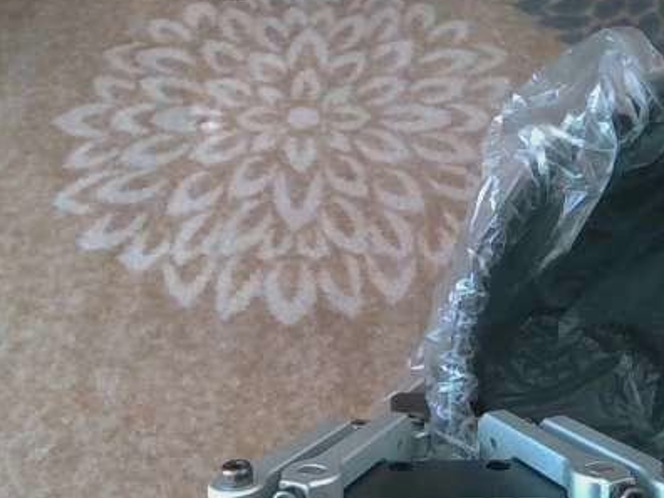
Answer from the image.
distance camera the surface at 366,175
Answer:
60.2 cm
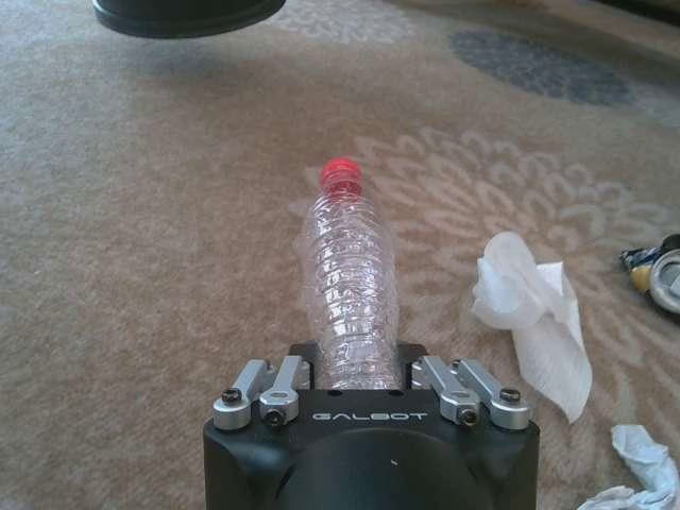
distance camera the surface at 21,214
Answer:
29.6 cm
